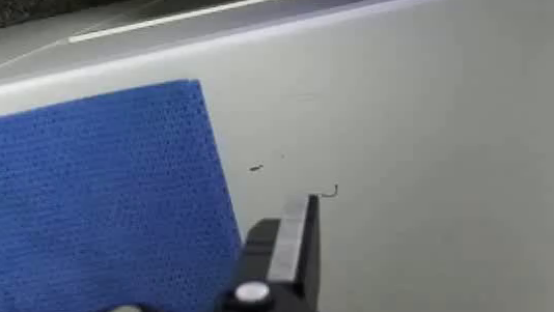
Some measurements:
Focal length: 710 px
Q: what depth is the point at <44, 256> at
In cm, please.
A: The camera is 35.3 centimetres from the point at <44, 256>.
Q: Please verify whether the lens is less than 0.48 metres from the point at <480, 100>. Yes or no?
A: Yes.
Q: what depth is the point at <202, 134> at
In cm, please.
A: 32.7 centimetres, roughly.
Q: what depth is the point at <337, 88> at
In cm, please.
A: It's roughly 31.8 centimetres from the lens.
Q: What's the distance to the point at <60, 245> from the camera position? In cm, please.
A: Roughly 35.0 centimetres.
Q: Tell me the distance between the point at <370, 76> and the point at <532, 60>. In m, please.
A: 0.073 metres
